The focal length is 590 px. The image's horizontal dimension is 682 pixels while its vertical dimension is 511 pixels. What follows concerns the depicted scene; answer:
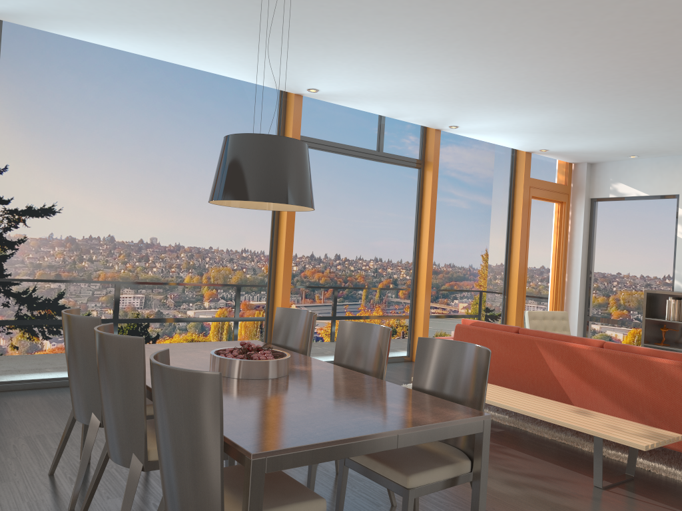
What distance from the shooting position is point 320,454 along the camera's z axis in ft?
6.71

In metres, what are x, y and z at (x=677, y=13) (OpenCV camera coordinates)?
(2.28, -1.61, 4.00)

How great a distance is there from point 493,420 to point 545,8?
3.36 m

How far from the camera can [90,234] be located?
556 cm

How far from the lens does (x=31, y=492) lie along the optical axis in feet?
10.3

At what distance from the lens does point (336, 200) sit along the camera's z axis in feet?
23.7

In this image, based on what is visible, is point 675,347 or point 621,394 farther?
point 675,347

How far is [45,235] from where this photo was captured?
5.33 metres

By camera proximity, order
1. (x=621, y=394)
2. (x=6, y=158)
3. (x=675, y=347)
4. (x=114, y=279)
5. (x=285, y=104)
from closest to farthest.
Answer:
(x=621, y=394), (x=6, y=158), (x=114, y=279), (x=285, y=104), (x=675, y=347)

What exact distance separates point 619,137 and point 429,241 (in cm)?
281

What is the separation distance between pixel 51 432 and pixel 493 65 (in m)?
4.62

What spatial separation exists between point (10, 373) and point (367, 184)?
4.42 meters

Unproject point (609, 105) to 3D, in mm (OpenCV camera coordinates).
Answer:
(2857, -1545, 6293)

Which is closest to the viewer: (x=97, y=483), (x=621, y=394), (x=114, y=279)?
(x=97, y=483)

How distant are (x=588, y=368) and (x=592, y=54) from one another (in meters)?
2.55

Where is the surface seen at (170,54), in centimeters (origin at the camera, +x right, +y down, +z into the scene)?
(-160, -183, 554)

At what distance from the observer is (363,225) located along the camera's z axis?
7.50 meters

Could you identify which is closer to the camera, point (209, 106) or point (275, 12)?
point (275, 12)

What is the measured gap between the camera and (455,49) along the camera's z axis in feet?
16.2

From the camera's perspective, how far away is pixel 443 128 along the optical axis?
7835mm

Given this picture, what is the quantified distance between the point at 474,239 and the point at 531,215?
130cm

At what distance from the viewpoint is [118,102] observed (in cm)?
567

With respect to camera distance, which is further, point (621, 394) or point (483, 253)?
point (483, 253)
